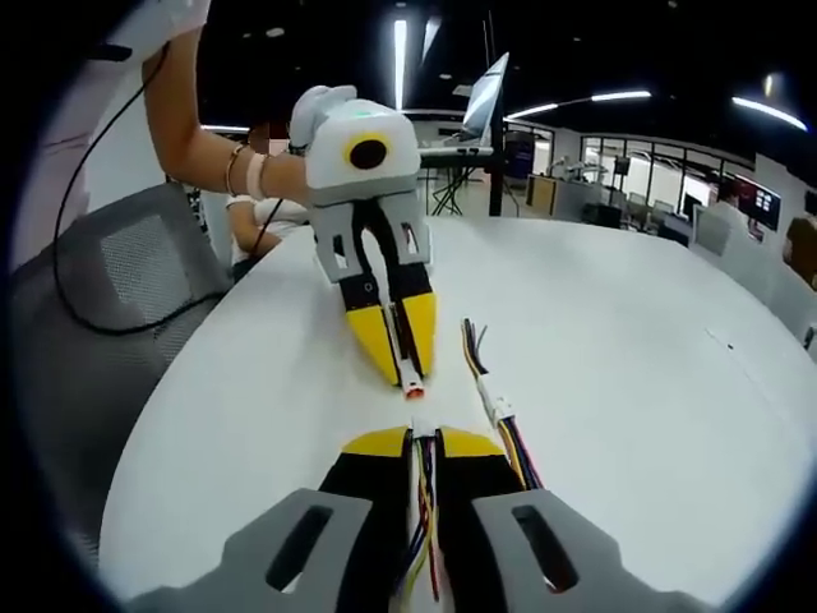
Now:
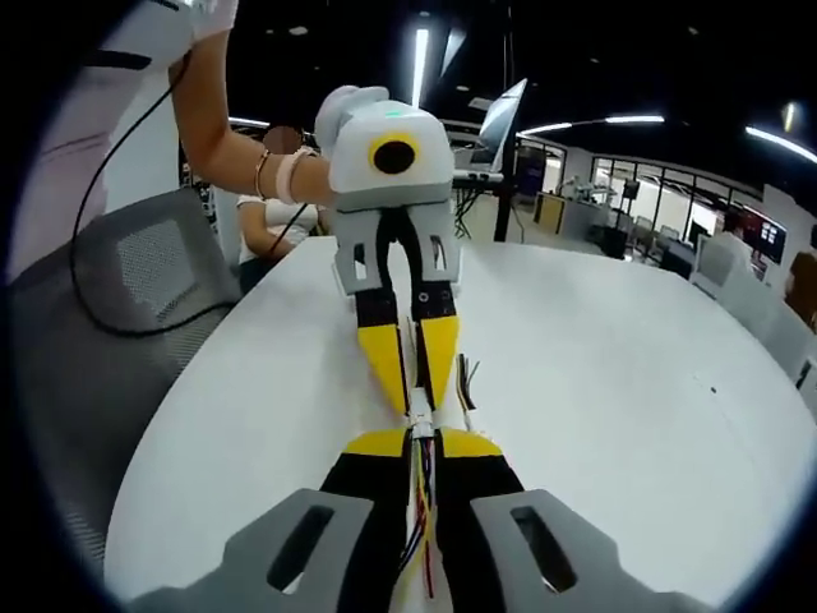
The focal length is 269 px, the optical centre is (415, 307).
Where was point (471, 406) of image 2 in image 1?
[483, 371]
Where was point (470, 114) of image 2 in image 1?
[455, 102]
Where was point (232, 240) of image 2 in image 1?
[224, 241]
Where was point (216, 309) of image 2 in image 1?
[205, 301]
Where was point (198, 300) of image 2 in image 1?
[186, 293]
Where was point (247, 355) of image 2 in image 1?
[235, 341]
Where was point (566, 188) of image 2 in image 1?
[556, 168]
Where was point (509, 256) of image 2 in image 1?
[506, 228]
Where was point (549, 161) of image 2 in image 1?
[538, 144]
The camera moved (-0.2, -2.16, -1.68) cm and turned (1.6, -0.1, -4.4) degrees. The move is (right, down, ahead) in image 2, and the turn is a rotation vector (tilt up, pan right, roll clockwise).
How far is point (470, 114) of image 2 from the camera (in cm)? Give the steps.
In image 1: (455, 102)
Lens distortion: too large to triangulate
Estimated depth ≈ 465.6 cm
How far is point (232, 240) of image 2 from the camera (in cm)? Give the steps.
In image 1: (224, 241)
Lens distortion: too large to triangulate
Estimated depth ≈ 71.8 cm
